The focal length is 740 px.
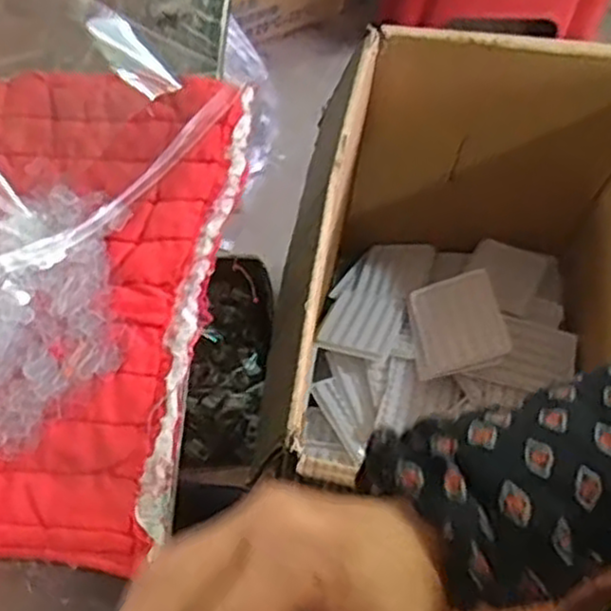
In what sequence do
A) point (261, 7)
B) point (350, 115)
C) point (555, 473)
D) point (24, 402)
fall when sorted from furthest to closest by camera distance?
point (261, 7)
point (350, 115)
point (24, 402)
point (555, 473)

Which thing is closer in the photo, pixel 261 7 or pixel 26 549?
pixel 26 549

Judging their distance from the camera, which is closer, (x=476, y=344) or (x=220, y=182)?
(x=220, y=182)

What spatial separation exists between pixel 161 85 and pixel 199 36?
0.184ft

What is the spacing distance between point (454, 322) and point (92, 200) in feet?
2.039

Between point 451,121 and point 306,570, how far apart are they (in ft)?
2.458

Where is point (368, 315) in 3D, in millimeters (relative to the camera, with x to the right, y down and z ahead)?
(78, 17, 1001)

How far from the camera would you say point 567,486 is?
0.963ft

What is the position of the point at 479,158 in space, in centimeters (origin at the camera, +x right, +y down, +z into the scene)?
(19.5, -16.4, 94.3)

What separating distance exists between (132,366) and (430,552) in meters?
0.185

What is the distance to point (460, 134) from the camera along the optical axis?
3.026 ft

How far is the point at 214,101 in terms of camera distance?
1.513 ft

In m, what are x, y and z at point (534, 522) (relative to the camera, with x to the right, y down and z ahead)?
(0.084, 0.082, 0.284)

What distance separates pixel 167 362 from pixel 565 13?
128.0cm

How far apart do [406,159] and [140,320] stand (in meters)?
0.636

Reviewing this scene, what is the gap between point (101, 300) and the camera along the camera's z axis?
1.303ft

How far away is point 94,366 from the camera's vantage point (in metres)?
0.379

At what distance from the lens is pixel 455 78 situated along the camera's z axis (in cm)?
85.9

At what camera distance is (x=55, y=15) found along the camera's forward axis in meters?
0.505

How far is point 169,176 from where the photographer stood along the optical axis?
0.442 metres

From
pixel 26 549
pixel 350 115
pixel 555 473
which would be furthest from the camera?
pixel 350 115

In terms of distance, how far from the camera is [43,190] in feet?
1.406
